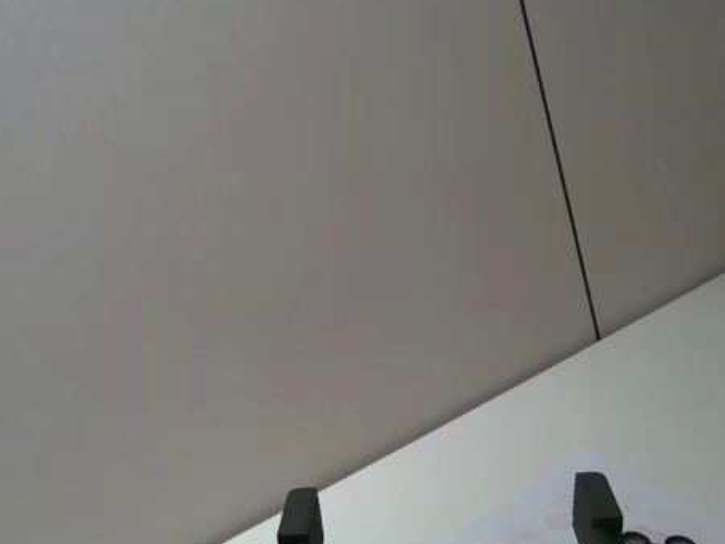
Operator: At what distance from the camera does the spot at pixel (x=220, y=140) appear?
a. 17 in
b. 75 in
c. 28 in
d. 46 in
Robot: a.
Operator: From the camera, how far is the spot at pixel (x=512, y=29)?
a. 21 in
b. 5 in
c. 10 in
d. 2 in
Robot: a.
Operator: What's the 3D distance the spot at pixel (x=199, y=111) to the spot at pixel (x=160, y=106) (inches)? Round it.
Robot: 1 in
